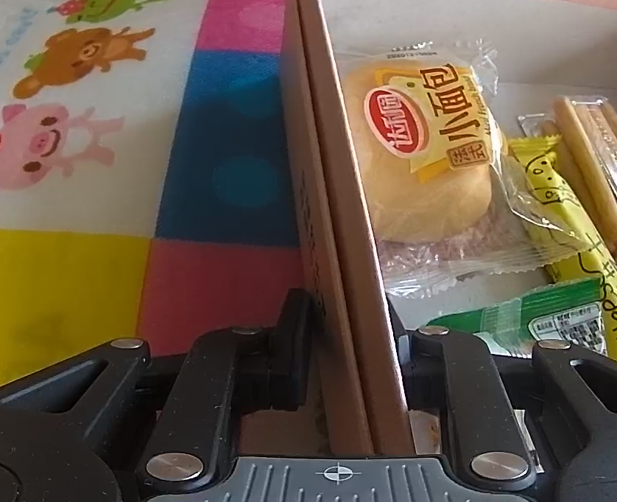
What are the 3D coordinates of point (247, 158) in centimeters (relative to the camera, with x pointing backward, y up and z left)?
(-20.2, 3.4, 2.3)

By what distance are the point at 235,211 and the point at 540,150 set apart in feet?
0.38

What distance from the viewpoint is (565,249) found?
17.8 centimetres

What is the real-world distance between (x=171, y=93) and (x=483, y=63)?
13.3 cm

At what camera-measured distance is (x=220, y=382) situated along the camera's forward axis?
3.27 inches

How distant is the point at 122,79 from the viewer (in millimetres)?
224

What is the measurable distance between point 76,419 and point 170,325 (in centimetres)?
9.6

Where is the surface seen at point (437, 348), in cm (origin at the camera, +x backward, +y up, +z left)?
(-9.6, -1.8, -2.3)

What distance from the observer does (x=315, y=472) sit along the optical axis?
65 millimetres

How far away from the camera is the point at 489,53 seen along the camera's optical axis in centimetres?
21.7

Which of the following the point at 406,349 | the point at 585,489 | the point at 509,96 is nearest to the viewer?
the point at 585,489

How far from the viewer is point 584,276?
0.563 feet

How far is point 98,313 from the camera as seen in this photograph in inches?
6.57

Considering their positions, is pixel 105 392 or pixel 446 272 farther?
pixel 446 272

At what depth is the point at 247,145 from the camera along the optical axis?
205mm

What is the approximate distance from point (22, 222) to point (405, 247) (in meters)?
0.14

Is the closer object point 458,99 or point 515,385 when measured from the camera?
point 515,385

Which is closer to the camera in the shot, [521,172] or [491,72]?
[521,172]

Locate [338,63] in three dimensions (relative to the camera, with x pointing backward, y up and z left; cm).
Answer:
(-20.5, 7.2, -1.1)

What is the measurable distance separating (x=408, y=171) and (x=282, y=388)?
0.10 metres

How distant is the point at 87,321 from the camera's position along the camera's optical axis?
165 mm

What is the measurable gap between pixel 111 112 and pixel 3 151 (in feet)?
0.17

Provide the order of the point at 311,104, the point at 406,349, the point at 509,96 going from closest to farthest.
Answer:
the point at 406,349, the point at 311,104, the point at 509,96
